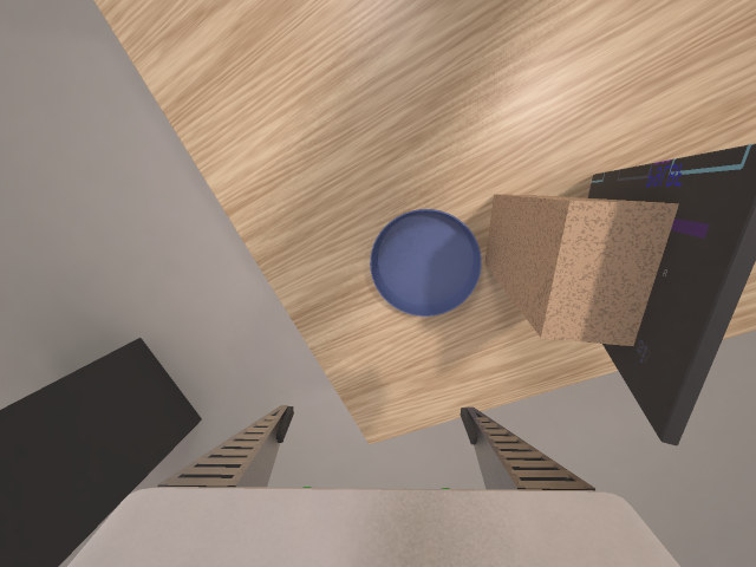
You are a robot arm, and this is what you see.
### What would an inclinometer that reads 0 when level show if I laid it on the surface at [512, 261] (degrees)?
about 90 degrees

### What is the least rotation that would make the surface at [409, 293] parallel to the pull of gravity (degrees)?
about 90 degrees

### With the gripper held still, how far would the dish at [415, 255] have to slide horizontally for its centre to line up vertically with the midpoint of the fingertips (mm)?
about 32 millimeters

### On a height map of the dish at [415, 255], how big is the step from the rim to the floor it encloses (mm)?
about 16 millimeters

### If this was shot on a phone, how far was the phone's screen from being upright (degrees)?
about 70 degrees

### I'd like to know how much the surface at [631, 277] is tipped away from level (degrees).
about 0 degrees

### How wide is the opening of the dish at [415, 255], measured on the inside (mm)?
about 91 millimeters

